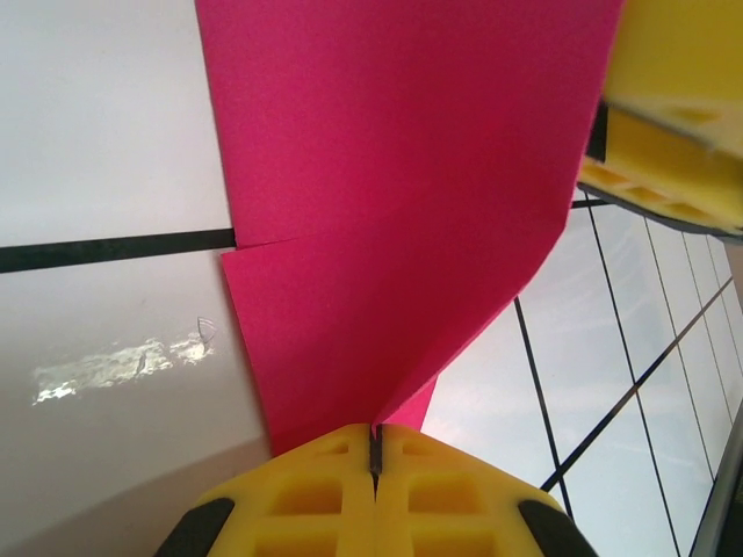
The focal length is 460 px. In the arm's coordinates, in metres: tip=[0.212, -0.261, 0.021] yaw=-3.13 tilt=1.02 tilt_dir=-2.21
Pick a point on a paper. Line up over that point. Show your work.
Paper: pixel (395, 210)
Where the gripper would land: (333, 445)
Gap right in the picture ~ 0.011 m
Gap up in the picture ~ 0.058 m
Picture right, in the arm's axes = (cos(yaw), sin(yaw)) = (cos(-3.13), sin(-3.13)) = (-1.000, -0.012)
Picture up, in the arm's axes = (-sin(yaw), cos(yaw)) = (0.012, -1.000)
Move = gap right * picture right + gap up * picture up = 0.011 * (-1.000, -0.012) + 0.058 * (0.012, -1.000) = (-0.010, -0.058) m
Target = tip + move = (0.212, -0.261) + (-0.010, -0.058) = (0.202, -0.319) m
Length of the move = sqrt((-0.010)**2 + (-0.058)**2) = 0.059 m
Lined up to begin with (within 0.02 m)? 0.059 >= 0.02, so no
